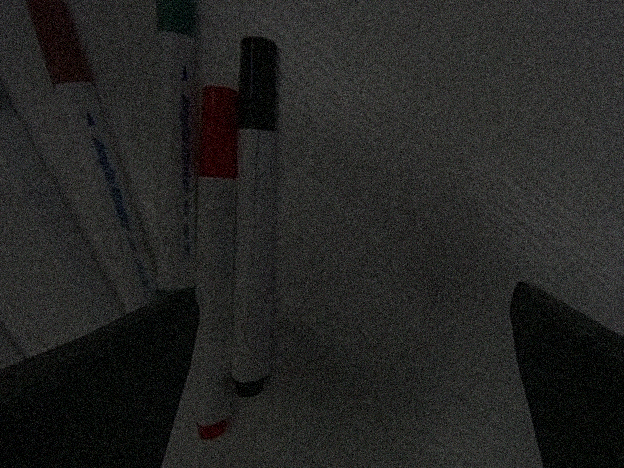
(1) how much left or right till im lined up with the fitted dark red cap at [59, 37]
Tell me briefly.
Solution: Maybe 99 millimetres to the left.
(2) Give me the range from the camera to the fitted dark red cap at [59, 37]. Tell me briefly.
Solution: Looks like 182 millimetres.
